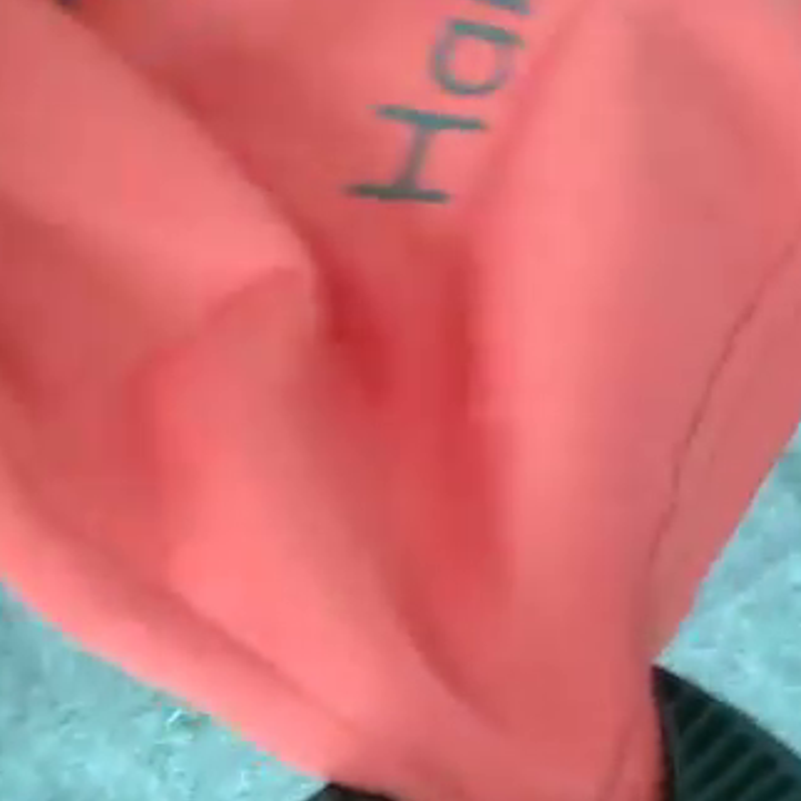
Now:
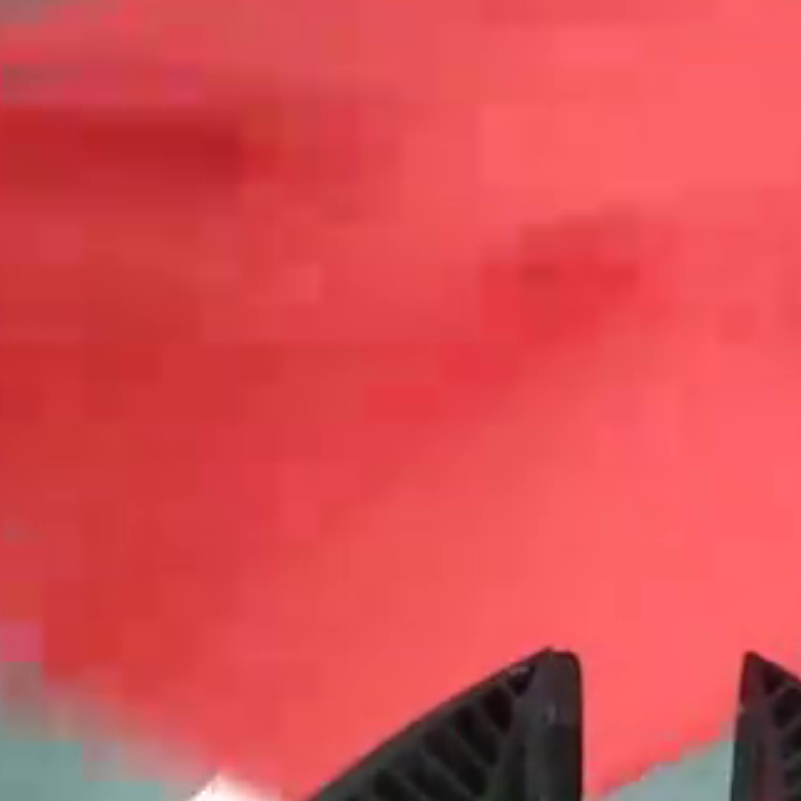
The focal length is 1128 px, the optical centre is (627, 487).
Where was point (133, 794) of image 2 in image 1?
[75, 725]
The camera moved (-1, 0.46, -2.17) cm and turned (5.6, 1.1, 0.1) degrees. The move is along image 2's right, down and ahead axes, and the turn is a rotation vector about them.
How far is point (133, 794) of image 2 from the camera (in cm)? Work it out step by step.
Same point in image 1: (75, 725)
Lens distortion: small
Without the rotation = (75, 725) rotated by (-5.6, -1.1, -0.1) degrees = (33, 847)
Parallax in x = 33 − 133 = -100 px
Pixels from centre = 33 − 627 = -594 px
Depth = (focal length × move right − pixels from centre × move ahead) ÷ parallax = (1128 × (-1) − (-594) × (-2.17)) ÷ (-100) = (-1128 − 1288.98) ÷ (-100) = -2416.98 ÷ (-100) = 24.2 cm
